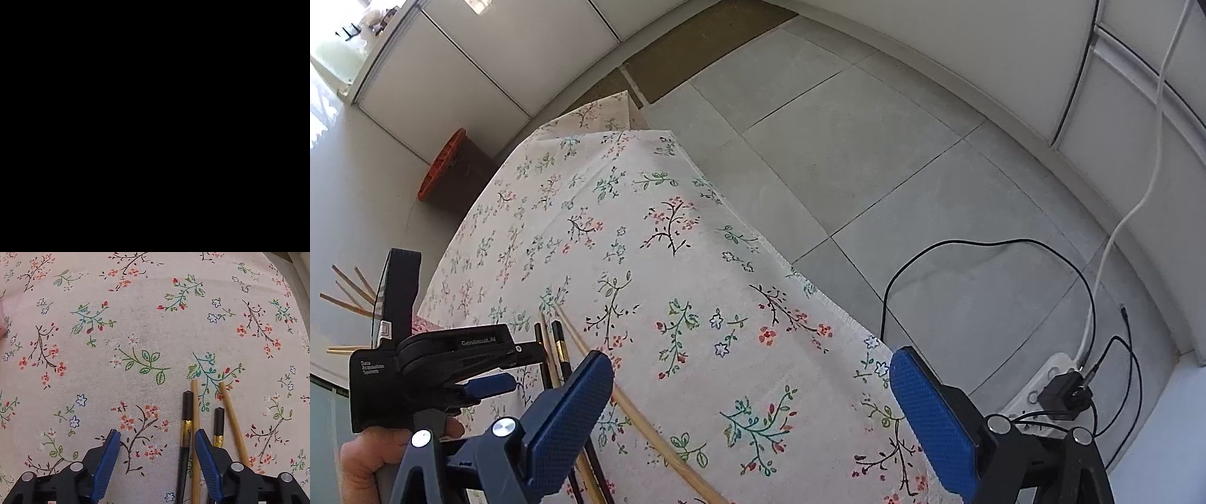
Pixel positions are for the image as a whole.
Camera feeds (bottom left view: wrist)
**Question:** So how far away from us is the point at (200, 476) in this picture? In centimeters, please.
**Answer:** 12 cm

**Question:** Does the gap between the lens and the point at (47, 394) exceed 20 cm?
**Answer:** No

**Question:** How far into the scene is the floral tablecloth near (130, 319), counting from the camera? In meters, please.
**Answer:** 0.14 m

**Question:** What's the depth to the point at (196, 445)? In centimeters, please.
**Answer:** 11 cm

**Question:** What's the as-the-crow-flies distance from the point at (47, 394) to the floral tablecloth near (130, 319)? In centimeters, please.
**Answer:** 9 cm

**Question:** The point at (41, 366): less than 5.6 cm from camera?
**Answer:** No

